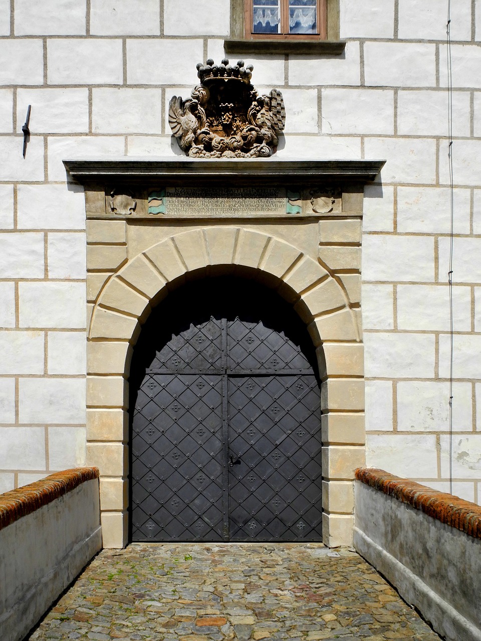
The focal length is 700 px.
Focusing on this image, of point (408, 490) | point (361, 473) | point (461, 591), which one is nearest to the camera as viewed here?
point (461, 591)

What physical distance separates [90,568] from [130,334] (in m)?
2.00

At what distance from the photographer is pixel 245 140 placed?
6465 mm

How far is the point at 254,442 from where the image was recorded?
6.62m

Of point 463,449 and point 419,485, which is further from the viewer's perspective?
point 463,449

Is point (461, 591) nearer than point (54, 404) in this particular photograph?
Yes

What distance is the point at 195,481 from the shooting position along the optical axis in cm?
659

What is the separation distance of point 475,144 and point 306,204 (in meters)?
1.70

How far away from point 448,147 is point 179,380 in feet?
11.0

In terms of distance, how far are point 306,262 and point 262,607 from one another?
306cm

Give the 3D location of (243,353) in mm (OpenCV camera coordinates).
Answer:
(27, 321, 6746)

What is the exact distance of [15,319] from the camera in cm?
633

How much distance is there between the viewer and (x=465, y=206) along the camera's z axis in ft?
21.4

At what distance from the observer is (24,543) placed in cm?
407

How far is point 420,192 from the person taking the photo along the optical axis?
21.4 feet

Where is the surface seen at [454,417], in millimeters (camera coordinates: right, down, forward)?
(1938, 884, 6352)

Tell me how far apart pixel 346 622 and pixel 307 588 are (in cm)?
73

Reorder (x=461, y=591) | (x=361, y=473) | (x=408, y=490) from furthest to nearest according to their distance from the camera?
(x=361, y=473) > (x=408, y=490) > (x=461, y=591)

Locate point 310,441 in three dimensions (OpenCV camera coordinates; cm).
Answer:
(66, 115, 662)

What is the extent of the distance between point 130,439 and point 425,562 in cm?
320

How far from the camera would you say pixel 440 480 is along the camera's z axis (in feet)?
20.6

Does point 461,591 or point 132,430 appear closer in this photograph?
point 461,591

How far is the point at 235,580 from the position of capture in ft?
17.1
